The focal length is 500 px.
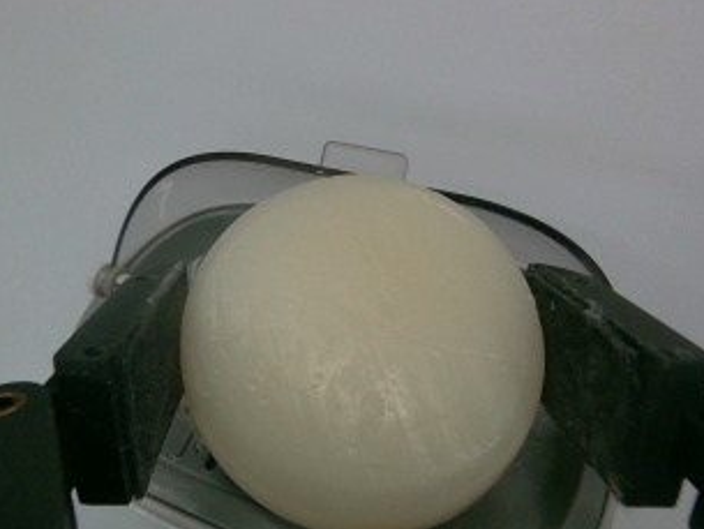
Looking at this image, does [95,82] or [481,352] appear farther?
[95,82]

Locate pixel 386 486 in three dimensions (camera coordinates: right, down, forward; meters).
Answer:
(0.004, 0.029, 0.065)

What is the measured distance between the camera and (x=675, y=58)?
0.651 feet

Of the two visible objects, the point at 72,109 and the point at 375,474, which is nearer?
the point at 375,474

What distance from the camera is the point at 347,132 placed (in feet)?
0.676

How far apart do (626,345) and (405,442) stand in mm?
32

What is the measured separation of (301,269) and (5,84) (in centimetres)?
28.3

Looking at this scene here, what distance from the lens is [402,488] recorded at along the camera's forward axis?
0.065 m

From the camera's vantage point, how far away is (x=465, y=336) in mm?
73

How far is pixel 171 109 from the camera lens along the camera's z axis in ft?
0.763

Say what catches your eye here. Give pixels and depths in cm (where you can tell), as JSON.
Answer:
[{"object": "clear oval dish", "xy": [174, 206]}, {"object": "cream-white ball", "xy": [361, 352], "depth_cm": 7.0}]

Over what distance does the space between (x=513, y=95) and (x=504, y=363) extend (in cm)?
15.6

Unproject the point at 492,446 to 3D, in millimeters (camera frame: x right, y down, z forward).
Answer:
(19, 25, 69)

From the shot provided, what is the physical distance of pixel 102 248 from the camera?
0.203 meters

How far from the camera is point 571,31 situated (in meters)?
0.212

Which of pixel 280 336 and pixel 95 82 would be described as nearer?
pixel 280 336

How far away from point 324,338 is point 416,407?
0.051ft

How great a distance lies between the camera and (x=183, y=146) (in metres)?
0.222
